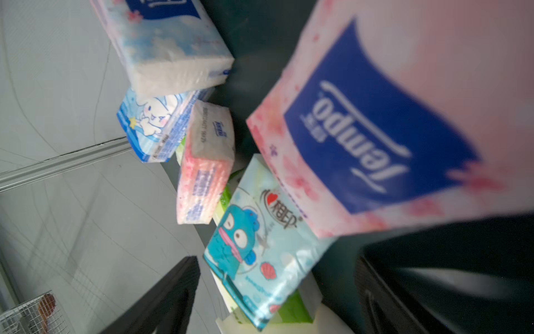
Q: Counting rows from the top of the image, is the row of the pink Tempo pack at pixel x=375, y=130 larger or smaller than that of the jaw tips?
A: Smaller.
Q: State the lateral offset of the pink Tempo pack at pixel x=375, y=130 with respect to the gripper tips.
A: 0.6 in to the right.
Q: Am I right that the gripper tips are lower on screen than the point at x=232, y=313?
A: No.
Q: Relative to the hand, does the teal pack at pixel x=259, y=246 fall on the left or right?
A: Left.
